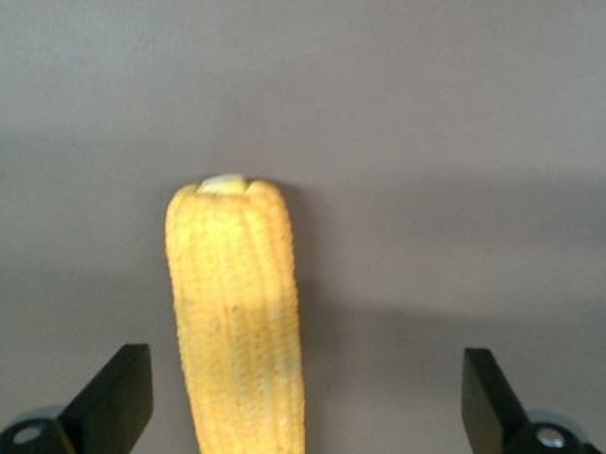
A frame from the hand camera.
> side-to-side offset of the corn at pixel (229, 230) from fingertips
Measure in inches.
1.3 left
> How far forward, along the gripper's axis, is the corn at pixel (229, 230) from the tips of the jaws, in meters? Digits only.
0.039
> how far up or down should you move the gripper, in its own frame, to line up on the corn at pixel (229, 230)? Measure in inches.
1.3 up
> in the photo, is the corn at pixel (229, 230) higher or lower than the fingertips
higher
